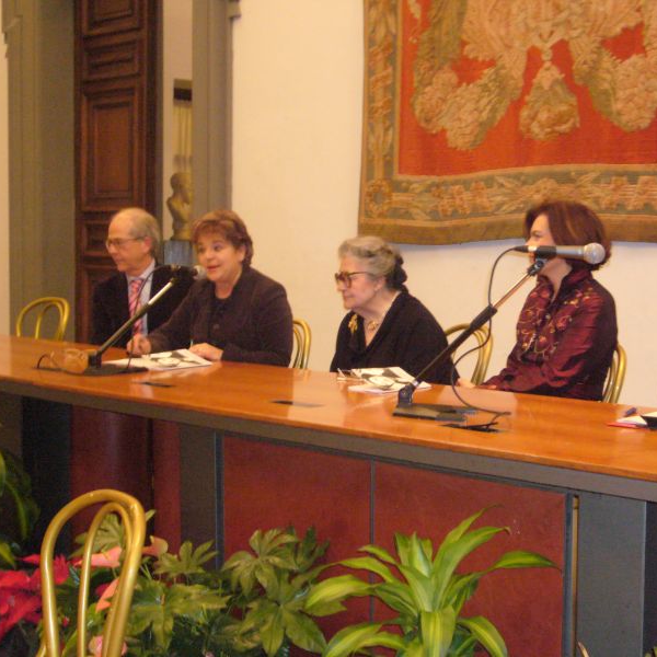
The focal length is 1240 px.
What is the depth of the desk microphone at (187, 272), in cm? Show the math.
Opposite edges: (169, 272), (203, 272)
Actual size across the view ≈ 12.4 cm
Apparent size = 203 - 169 = 34 px
Distance from the camera = focal length * actual size / apparent size = 1240 * 12.4 / 34 = 452.2 cm
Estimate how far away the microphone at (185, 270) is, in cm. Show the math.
Opposite edges: (169, 271), (204, 271)
Actual size across the view ≈ 12.4 cm
Apparent size = 204 - 169 = 35 px
Distance from the camera = focal length * actual size / apparent size = 1240 * 12.4 / 35 = 439.3 cm
